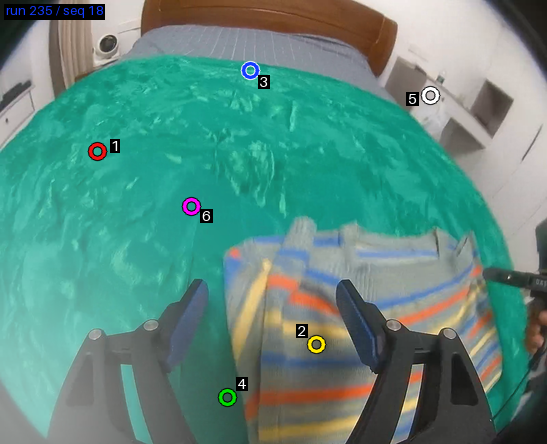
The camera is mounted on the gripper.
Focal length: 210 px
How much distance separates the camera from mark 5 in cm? 95.6 centimetres
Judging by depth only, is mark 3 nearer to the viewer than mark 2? no
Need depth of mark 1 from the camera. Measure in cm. 20.2 centimetres
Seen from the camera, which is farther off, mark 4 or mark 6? mark 6
